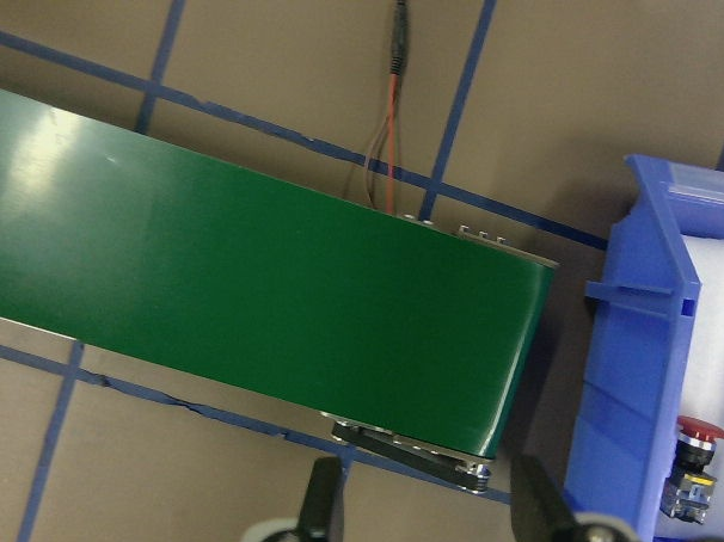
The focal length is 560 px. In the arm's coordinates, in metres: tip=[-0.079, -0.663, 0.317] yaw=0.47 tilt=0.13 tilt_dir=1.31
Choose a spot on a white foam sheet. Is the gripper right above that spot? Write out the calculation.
White foam sheet: at (723, 387)
Going straight down, the gripper lands at: (373, 363)
Offset right in the image: about 0.296 m
Offset up in the image: about -0.037 m
Image right, in the arm's axes = (cos(yaw), sin(yaw)) = (cos(0.47), sin(0.47)) = (0.892, 0.453)
Image up, in the arm's axes = (-sin(yaw), cos(yaw)) = (-0.453, 0.892)
Move = offset right * image right + offset up * image up = 0.296 * (0.892, 0.453) + (-0.037) * (-0.453, 0.892) = (0.281, 0.101) m
Target = tip + move = (-0.079, -0.663) + (0.281, 0.101) = (0.202, -0.562) m
Length of the move = sqrt(0.281^2 + 0.101^2) = 0.299 m
Lined up (within 0.02 m)? 0.299 >= 0.02, so no
